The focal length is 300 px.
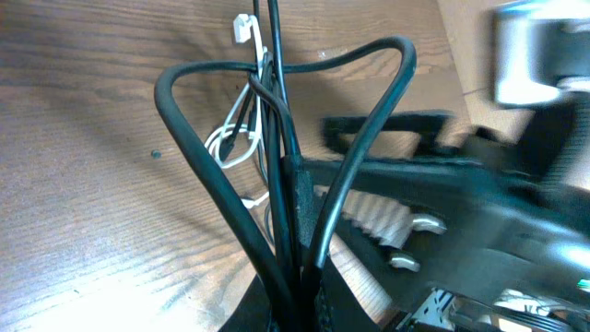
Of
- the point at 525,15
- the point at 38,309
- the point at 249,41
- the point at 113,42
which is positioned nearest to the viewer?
the point at 525,15

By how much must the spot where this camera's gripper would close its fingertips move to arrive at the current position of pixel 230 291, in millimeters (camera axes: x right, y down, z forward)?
(-69, 98, 216)

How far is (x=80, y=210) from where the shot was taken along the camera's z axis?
242 millimetres

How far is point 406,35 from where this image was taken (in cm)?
66.0

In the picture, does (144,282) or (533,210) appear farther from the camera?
(144,282)

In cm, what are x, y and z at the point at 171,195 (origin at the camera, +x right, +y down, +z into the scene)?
(-12.3, 2.8, 28.9)

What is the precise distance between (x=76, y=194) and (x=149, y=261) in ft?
0.273

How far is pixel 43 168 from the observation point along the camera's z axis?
9.10 inches

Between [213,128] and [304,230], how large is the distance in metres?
0.261

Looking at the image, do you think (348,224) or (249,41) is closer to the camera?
(348,224)

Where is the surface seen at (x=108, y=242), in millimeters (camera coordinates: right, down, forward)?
(-160, 64, 250)

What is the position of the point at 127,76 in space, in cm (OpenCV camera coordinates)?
(-16.1, -8.5, 28.1)

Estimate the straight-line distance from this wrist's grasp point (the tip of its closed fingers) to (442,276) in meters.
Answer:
0.061

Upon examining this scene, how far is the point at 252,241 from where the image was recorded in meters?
0.077

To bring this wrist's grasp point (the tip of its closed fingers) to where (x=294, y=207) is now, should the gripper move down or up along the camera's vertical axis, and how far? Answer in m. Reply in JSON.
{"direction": "up", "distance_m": 0.021}

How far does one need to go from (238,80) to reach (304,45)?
0.141 m

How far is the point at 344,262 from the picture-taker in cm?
42.0

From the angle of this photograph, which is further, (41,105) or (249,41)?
(249,41)

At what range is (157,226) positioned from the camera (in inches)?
10.89

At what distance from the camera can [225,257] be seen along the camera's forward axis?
31.4 cm

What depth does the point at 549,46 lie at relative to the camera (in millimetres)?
106

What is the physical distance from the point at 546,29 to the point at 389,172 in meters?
0.074

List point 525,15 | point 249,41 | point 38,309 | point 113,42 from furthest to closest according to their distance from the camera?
point 249,41 > point 113,42 > point 38,309 > point 525,15

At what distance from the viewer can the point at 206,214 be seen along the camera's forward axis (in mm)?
308

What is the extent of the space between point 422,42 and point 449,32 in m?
0.172

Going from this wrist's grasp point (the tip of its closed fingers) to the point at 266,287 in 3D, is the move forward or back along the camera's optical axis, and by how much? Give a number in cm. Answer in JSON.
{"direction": "back", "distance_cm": 2.5}

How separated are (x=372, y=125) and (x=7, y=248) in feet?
0.881
